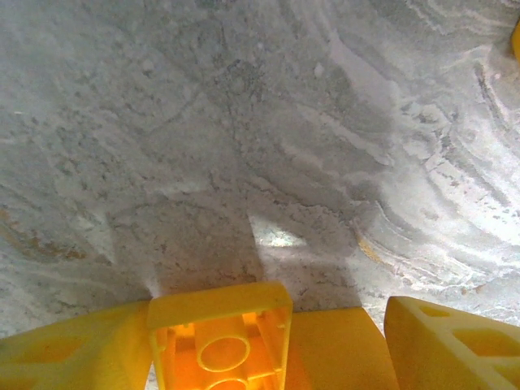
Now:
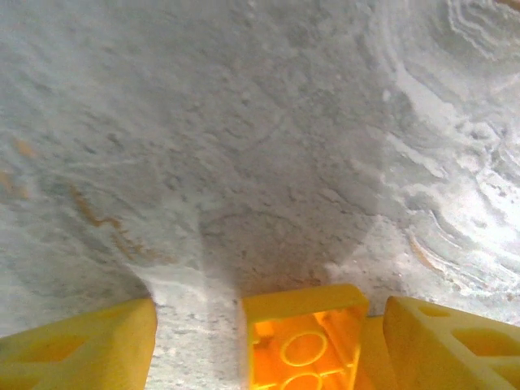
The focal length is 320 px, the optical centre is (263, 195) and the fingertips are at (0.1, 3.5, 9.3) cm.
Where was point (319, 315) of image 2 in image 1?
[247, 315]
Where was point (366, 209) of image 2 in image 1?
[302, 199]
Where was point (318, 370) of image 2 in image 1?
[244, 374]
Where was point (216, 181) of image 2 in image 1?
[121, 166]
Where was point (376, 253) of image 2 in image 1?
[317, 246]
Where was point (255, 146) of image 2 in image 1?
[165, 126]
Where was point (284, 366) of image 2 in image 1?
[203, 372]
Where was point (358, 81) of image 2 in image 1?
[285, 52]
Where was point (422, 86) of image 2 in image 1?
[360, 60]
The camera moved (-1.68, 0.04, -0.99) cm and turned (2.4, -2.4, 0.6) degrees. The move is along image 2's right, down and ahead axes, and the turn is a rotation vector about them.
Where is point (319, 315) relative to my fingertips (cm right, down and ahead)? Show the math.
In image 1: (247, 315)
Lens distortion: small
With the camera's turn undone = (247, 315) rotated by (-2.4, 2.4, -0.6) degrees = (262, 330)
Disparity in x = 262 - 319 = -57 px
Pixels from centre = 262 - 263 = -1 px
Depth = (focal length × move right - pixels from centre × move ahead) / disparity = (320 × (-1.68) - (-1) × (-0.99)) / (-57) = (-537.6 - 0.99) / (-57) = -538.59 / (-57) = 9.4 cm
Right of the camera = (x - centre x) × depth / focal length = (319 - 263) × 9.4 / 320 = 1.6 cm
Down from the camera = (y - centre y) × depth / focal length = (315 - 195) × 9.4 / 320 = 3.5 cm
Offset = (right, down, depth) - fingertips = (1.6, 3.5, 9.4) - (0.1, 3.5, 9.3) = (1.5, 0.0, 0.1) cm
Between the fingers? yes
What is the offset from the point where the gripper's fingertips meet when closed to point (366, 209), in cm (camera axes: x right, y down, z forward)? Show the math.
In image 1: (302, 199)
Lens distortion: small
With the camera's turn undone = (302, 199) rotated by (-2.4, 2.4, -0.6) degrees = (316, 212)
Disparity in x = 316 - 366 = -50 px
Pixels from centre = 316 - 263 = 53 px
Depth = (focal length × move right - pixels from centre × move ahead) / disparity = (320 × (-1.68) - 53 × (-0.99)) / (-50) = (-537.6 - (-52.47)) / (-50) = -485.13 / (-50) = 9.7 cm
Right of the camera = (x - centre x) × depth / focal length = (366 - 263) × 9.7 / 320 = 3.1 cm
Down from the camera = (y - centre y) × depth / focal length = (209 - 195) × 9.7 / 320 = 0.4 cm
Offset = (right, down, depth) - fingertips = (3.1, 0.4, 9.7) - (0.1, 3.5, 9.3) = (3.0, -3.1, 0.4) cm
Between the fingers? no
